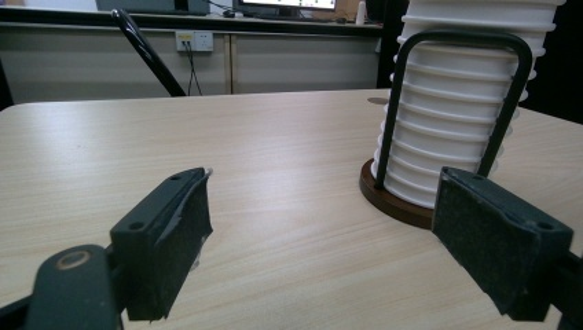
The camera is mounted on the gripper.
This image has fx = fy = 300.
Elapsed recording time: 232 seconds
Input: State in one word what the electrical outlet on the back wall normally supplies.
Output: Electricity
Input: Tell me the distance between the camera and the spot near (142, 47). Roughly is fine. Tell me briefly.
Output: The depth at the spot near (142, 47) is 24 in.
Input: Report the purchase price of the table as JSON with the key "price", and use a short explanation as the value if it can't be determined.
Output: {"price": "can't tell from the photo"}
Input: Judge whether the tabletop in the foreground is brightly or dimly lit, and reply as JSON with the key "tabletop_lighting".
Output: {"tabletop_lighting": "bright"}
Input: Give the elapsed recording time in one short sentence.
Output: The elapsed recording time is 232 seconds.
